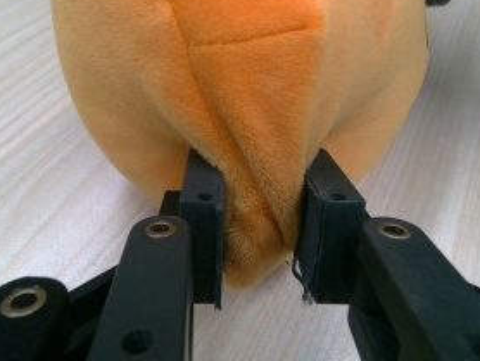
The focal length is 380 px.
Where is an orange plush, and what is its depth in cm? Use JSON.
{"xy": [237, 76], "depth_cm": 7.2}
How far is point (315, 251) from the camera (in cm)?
7.8
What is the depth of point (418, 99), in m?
0.21
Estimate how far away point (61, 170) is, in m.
0.17
